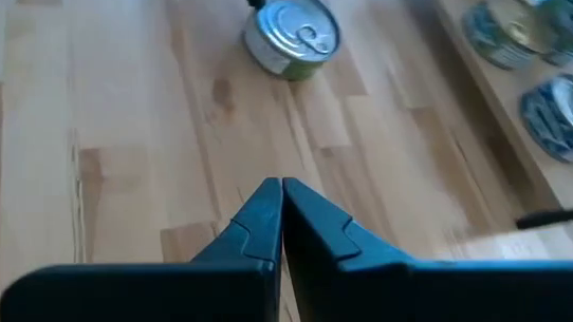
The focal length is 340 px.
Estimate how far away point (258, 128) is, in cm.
28.5
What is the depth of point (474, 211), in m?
0.326
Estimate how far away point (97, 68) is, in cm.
26.0
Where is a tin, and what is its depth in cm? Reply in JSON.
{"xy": [292, 31], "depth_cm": 30.2}
